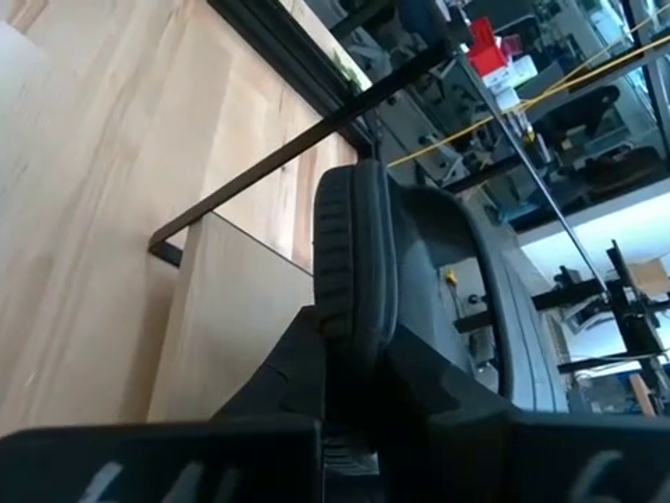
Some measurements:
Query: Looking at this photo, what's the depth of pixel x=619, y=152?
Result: 449.6 cm
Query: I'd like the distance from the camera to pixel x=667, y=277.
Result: 267.6 cm
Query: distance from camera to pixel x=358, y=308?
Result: 8.8 cm
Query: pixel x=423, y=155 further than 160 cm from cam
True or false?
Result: True
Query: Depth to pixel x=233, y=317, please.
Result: 21.3 cm
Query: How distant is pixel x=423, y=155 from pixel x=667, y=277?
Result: 176.1 cm
